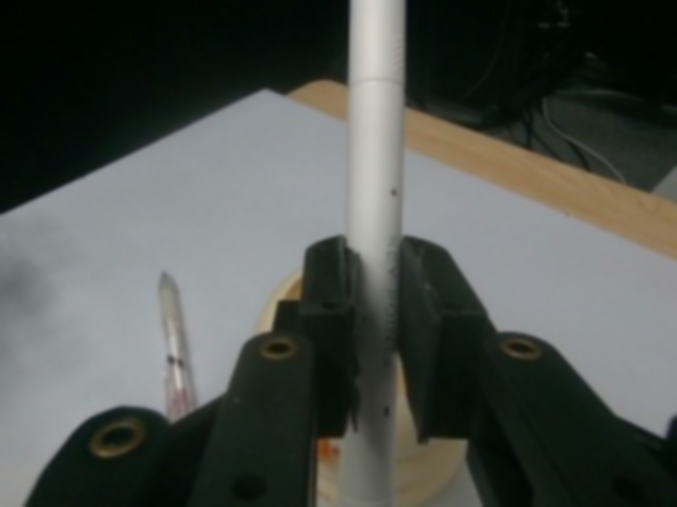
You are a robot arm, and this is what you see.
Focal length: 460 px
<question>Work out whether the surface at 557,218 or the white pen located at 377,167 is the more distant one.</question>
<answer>It's the surface at 557,218.</answer>
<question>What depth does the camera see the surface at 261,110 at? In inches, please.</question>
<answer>Maybe 21.8 inches.</answer>
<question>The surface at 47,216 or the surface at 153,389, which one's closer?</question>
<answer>Looks like the surface at 153,389.</answer>
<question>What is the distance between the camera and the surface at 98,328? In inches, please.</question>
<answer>12.9 inches or so.</answer>
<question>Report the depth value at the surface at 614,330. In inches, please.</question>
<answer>Approximately 11.7 inches.</answer>
